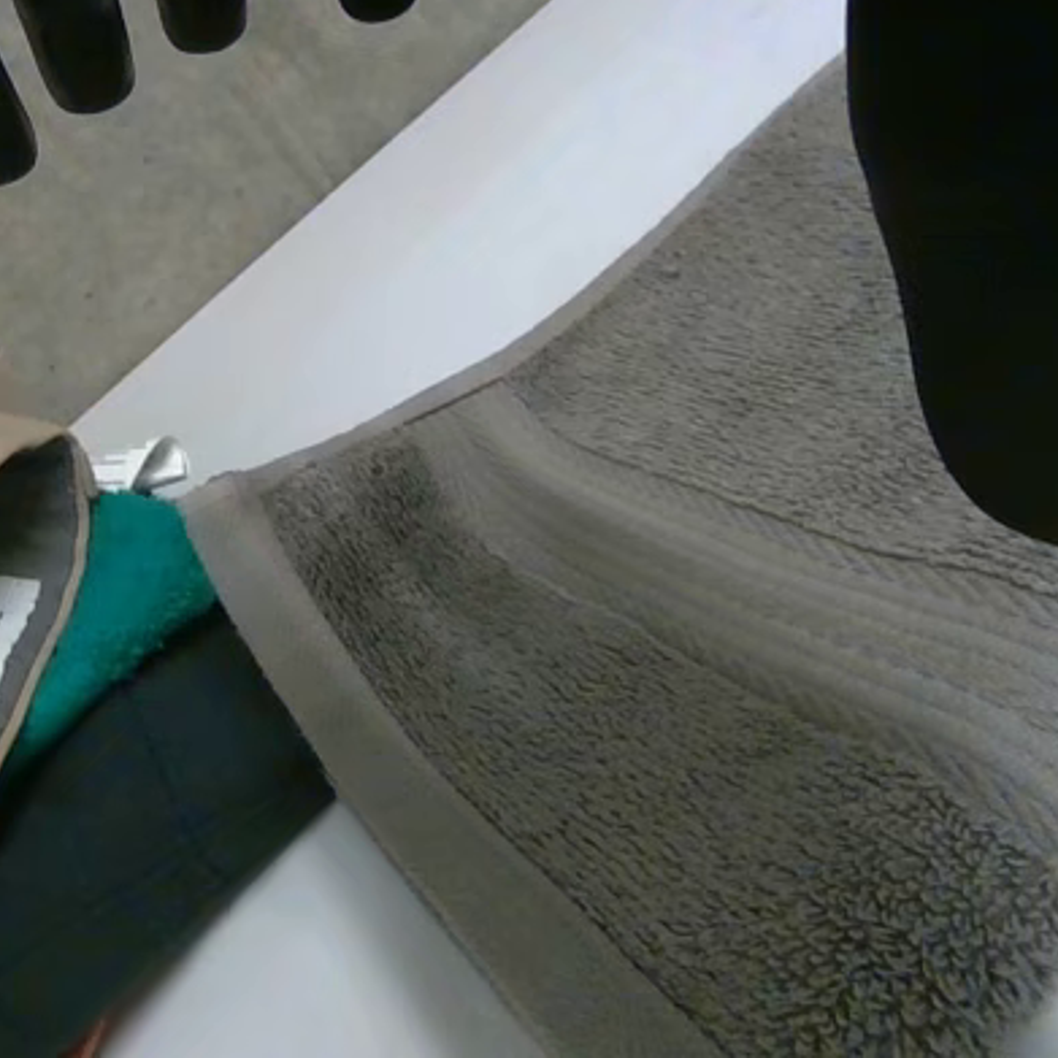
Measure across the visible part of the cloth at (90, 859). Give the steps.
Actual size ≈ 5.3 cm
Edges: (17, 782), (178, 950)
Size in the image = √((178 − 17)² + (950 − 782)²) = 233 px
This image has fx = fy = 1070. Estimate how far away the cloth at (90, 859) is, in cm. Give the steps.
Distance = focal length × actual size ÷ size in the image = 1070 × 5.3 ÷ 233 = 24.3 cm
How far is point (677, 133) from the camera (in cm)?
42.8
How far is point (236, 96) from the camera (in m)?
0.635
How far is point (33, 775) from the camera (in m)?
0.246
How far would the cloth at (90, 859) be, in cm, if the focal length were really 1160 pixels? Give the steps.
Distance = focal length × actual size ÷ size in the image = 1160 × 5.3 ÷ 233 = 26.4 cm
